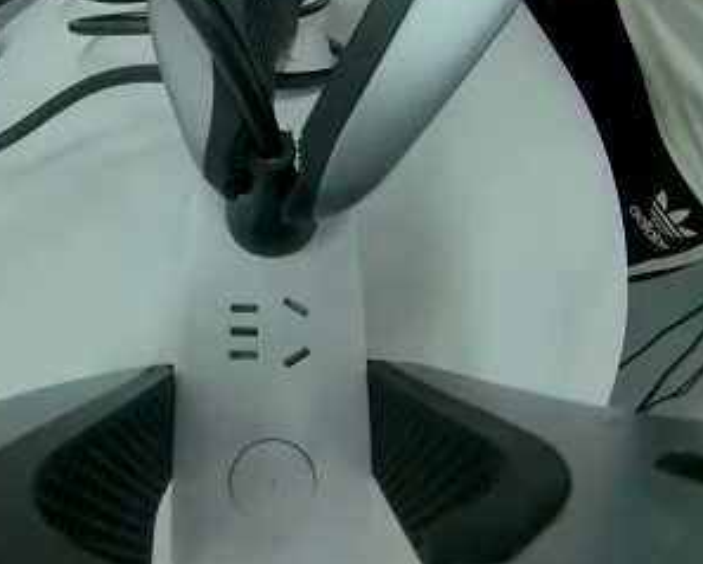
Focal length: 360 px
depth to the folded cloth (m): not in this picture
plug (x, y): <268, 207>
can see the white power strip: yes
viewer distance to the point at <351, 306> (m): 0.099
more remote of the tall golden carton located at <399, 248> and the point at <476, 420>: no tall golden carton visible
the point at <427, 112> vs the point at <39, 193> closest: point at <427, 112>
